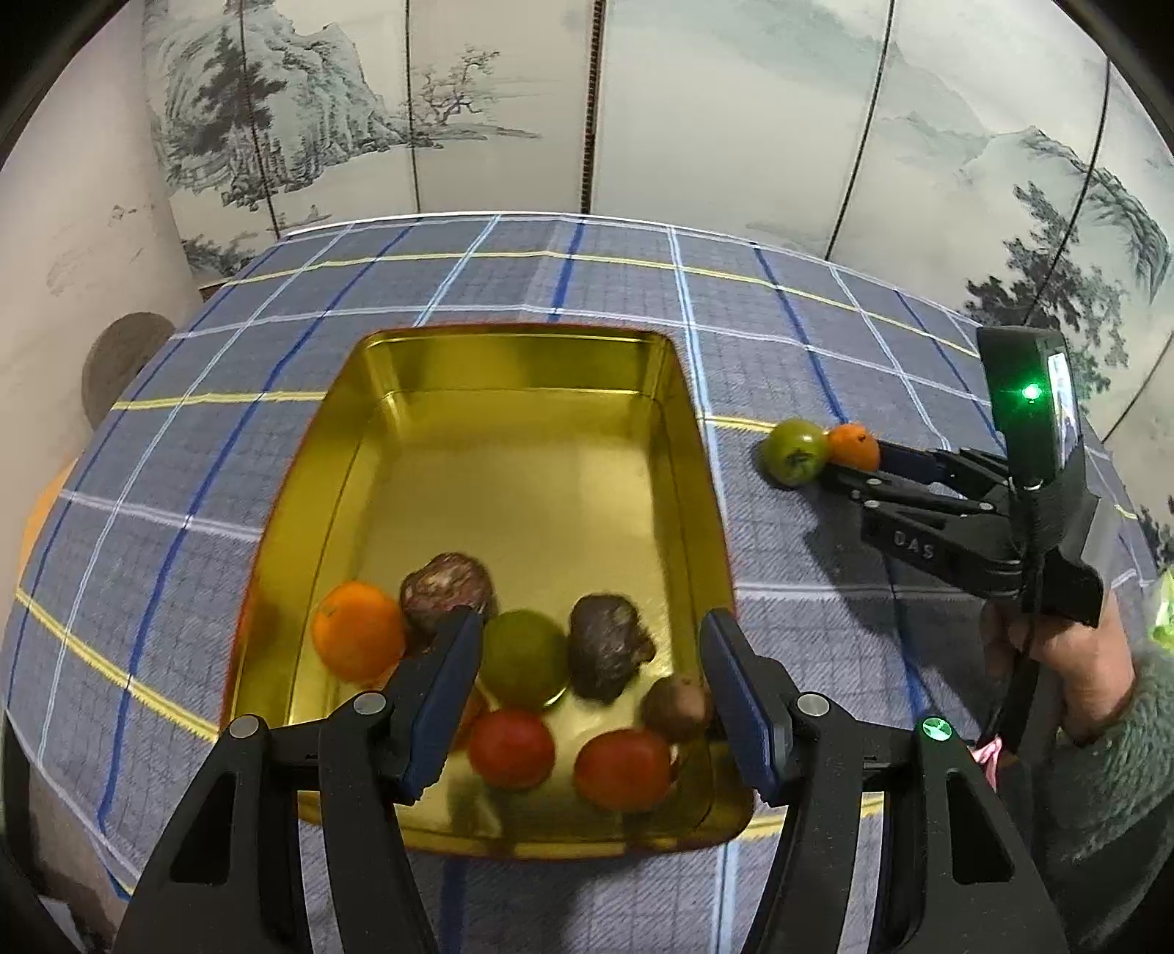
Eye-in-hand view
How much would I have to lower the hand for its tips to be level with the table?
55 millimeters

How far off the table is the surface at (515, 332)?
43 millimeters

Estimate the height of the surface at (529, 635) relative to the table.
32 millimeters

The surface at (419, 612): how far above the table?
23 millimeters

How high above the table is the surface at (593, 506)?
0 millimeters

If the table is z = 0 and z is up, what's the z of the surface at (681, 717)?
24 millimeters

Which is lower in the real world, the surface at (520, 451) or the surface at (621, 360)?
The surface at (520, 451)

